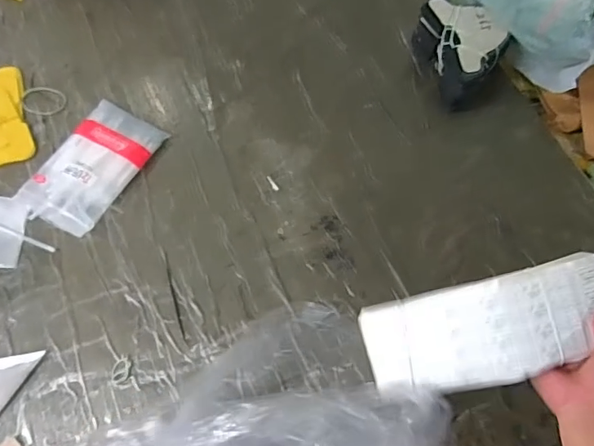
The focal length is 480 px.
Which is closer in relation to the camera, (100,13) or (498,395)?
(498,395)

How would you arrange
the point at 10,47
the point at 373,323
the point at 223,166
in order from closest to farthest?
the point at 373,323
the point at 223,166
the point at 10,47

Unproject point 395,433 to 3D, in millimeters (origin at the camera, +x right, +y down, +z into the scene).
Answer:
(98, 209, 477)

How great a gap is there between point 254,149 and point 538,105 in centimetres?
41.3

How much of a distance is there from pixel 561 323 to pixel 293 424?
0.275 meters

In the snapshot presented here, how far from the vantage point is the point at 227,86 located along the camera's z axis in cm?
69.8

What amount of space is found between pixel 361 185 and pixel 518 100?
25.4 centimetres

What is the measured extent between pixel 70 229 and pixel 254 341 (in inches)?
10.63

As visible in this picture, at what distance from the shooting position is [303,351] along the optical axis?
0.556m

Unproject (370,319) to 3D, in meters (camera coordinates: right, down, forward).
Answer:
(0.080, 0.105, 0.520)

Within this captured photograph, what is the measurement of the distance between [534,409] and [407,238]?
0.775 feet

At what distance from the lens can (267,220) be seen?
2.038 ft

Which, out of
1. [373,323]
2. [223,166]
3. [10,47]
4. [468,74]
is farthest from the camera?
[10,47]

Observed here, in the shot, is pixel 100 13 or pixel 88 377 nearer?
pixel 88 377

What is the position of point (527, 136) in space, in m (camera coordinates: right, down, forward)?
(0.306, -0.115, 0.625)

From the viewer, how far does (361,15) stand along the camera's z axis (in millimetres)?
723

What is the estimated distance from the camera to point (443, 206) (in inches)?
24.29

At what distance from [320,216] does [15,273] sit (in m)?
0.379

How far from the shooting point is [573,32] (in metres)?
0.510

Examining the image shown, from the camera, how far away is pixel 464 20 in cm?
60.4

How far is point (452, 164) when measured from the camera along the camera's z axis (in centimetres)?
63.1

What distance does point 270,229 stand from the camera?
2.021 feet
